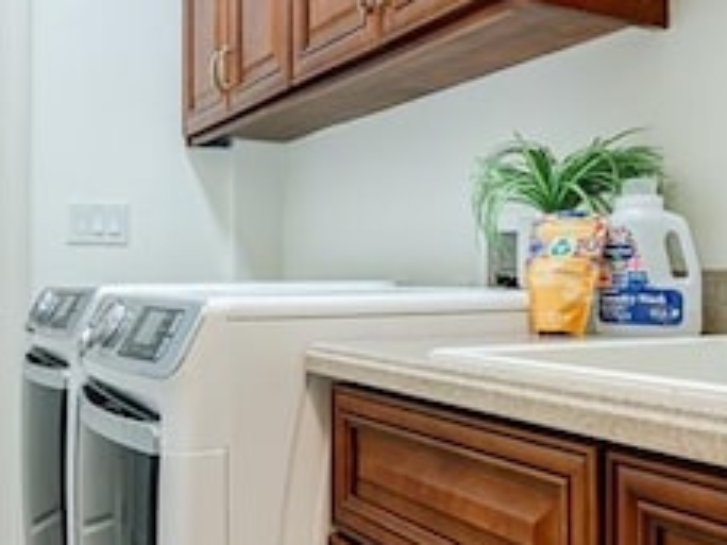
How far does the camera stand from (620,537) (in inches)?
27.6

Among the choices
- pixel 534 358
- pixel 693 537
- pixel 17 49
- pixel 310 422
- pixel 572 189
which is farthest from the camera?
pixel 17 49

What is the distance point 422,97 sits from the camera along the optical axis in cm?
206

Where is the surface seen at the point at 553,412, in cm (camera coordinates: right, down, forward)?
(15, 11, 74)

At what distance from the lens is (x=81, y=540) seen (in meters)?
1.44

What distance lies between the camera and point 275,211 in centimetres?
281

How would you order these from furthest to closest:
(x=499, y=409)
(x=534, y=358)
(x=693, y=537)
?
1. (x=534, y=358)
2. (x=499, y=409)
3. (x=693, y=537)

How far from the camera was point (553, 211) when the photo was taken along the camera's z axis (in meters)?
1.42

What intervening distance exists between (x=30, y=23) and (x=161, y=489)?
5.85 feet

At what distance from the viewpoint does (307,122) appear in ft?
7.92

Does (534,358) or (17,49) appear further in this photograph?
(17,49)

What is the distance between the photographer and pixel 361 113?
227cm

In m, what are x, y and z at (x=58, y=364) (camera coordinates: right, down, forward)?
(-0.56, 0.17, 1.72)

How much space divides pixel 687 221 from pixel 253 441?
709mm

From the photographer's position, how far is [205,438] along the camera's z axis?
109 cm

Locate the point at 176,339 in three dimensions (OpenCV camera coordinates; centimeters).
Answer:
(-22, 8, 113)

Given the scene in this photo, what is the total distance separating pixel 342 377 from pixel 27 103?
1.75 m

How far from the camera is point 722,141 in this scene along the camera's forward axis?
1324mm

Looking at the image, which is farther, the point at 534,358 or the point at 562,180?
the point at 562,180

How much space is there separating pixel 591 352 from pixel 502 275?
59 cm

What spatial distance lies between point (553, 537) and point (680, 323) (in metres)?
0.60

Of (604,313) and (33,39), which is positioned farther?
(33,39)

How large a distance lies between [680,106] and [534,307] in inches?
15.7
